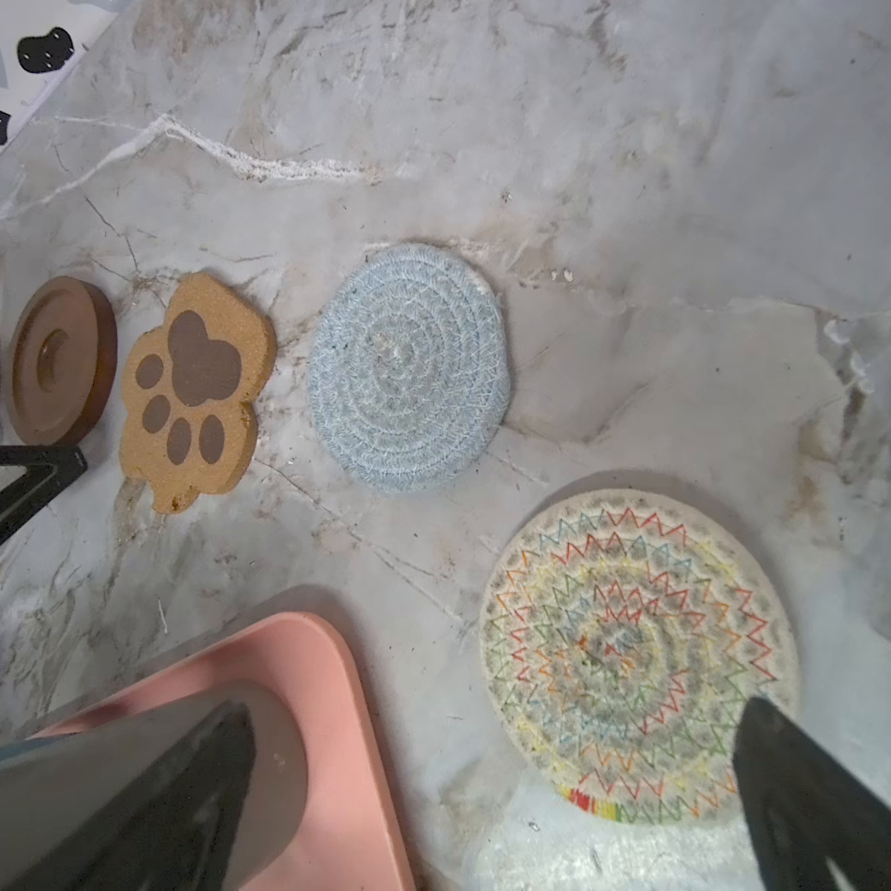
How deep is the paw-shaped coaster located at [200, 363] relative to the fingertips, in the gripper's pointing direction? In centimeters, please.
about 20.1 centimeters
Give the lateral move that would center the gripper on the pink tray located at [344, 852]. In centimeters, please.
left 6.5 centimeters
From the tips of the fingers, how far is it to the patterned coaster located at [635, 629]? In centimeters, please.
about 9.3 centimeters
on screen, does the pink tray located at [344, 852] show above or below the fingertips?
below
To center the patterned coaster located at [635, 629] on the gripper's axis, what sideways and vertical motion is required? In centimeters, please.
right 4.8 centimeters, then down 4.4 centimeters
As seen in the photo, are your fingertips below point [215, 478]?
yes
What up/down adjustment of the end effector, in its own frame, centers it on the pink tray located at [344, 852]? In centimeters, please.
down 15.5 centimeters
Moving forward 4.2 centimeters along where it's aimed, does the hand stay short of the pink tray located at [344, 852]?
yes
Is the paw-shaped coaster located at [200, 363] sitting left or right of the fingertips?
left
